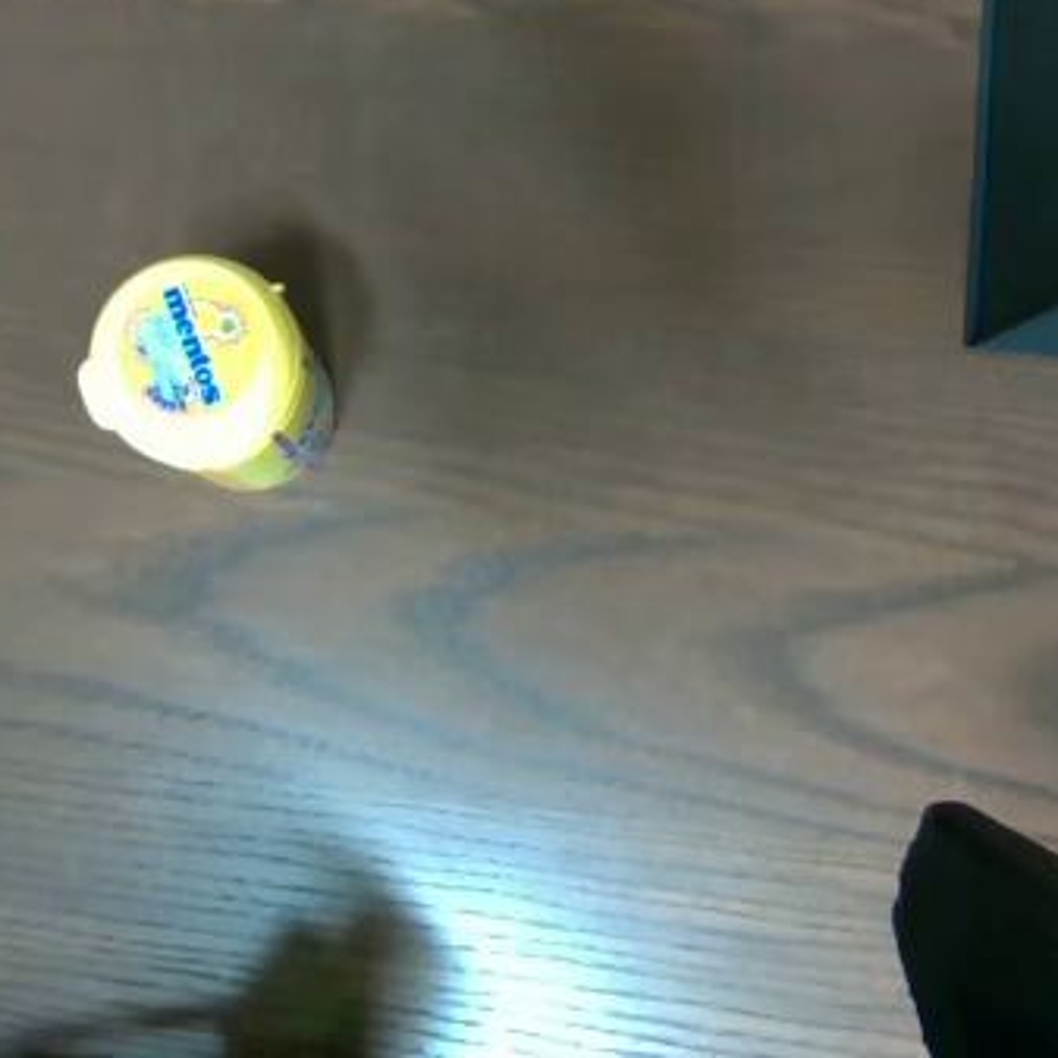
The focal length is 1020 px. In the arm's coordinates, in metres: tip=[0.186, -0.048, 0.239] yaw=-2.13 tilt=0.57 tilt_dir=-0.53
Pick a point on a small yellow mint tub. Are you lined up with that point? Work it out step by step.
Small yellow mint tub: pixel (202, 372)
Where the gripper would land: (434, 678)
Gap right in the picture ≈ -0.059 m
Gap up in the picture ≈ 0.083 m
Picture right, in the arm's axes = (cos(yaw), sin(yaw)) = (cos(-2.13), sin(-2.13)) = (-0.531, -0.848)
Picture up, in the arm's axes = (-sin(yaw), cos(yaw)) = (0.848, -0.531)
Move = gap right · picture right + gap up · picture up = -0.059 · (-0.531, -0.848) + 0.083 · (0.848, -0.531) = (0.102, 0.006) m
Goal = tip + move = (0.186, -0.048) + (0.102, 0.006) = (0.288, -0.042) m
Length of the move = √(0.102² + 0.006²) = 0.102 m
Lined up (within 0.02 m)? 0.102 ≥ 0.02, so no
